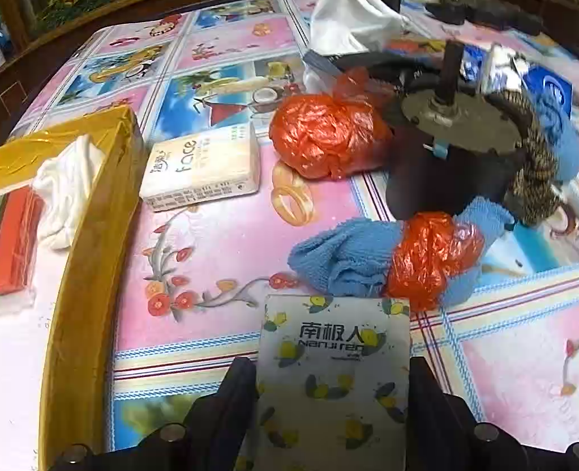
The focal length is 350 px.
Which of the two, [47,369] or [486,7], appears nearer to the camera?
[47,369]

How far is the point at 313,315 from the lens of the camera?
113mm

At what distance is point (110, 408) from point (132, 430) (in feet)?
0.050

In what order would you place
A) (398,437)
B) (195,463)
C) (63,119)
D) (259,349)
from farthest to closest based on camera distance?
(63,119) > (259,349) > (398,437) > (195,463)

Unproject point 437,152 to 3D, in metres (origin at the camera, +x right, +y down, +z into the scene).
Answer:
(0.055, -0.032, 0.121)

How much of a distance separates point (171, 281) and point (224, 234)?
0.036 meters

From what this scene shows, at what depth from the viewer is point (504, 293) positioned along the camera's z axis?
0.136 metres

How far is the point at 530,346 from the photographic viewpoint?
0.119 metres

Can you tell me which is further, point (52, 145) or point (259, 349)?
point (52, 145)

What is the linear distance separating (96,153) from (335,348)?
0.512 ft

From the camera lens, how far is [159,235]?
0.591 feet

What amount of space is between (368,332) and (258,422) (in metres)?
0.046

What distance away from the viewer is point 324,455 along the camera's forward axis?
89 mm

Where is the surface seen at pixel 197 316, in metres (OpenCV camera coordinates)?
(-0.041, 0.035, 0.147)

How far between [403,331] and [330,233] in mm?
44

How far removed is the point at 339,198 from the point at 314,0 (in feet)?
1.439

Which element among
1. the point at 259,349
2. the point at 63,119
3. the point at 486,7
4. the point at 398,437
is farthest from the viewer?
the point at 486,7

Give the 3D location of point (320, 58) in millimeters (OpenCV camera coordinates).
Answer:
(15, -106, 189)

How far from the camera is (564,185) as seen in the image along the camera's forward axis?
6.93 inches

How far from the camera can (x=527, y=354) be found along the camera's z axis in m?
0.117

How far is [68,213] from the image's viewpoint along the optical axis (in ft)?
0.531

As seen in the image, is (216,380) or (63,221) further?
(63,221)

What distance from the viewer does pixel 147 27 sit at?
1.536ft
